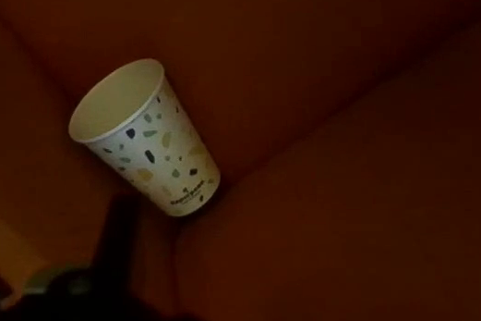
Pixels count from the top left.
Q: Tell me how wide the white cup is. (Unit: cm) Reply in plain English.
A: Roughly 7.2 centimeters.
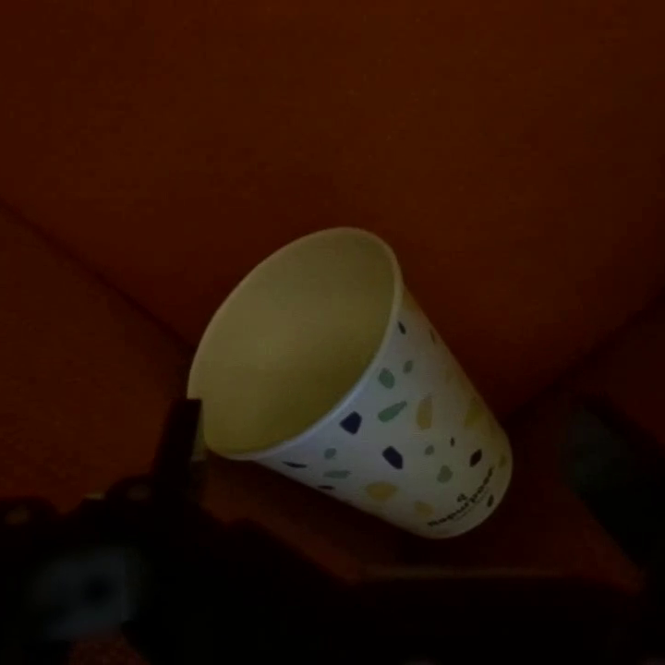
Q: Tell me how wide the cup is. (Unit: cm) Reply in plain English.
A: Roughly 7.5 centimeters.
